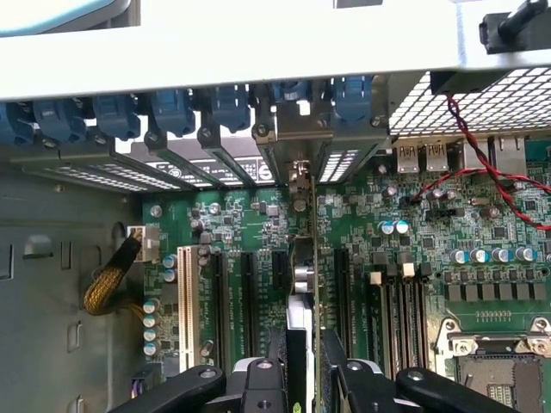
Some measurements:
depth reading for the surface at column 440, row 260: 22.0 centimetres.
the blue clips located at column 228, row 108 depth (from camera): 11.2 centimetres.
closest to lens, the surface at column 20, row 374 or the surface at column 176, row 13: The surface at column 20, row 374.
camera proximity the surface at column 263, row 198 vs the surface at column 419, row 119: The surface at column 419, row 119.
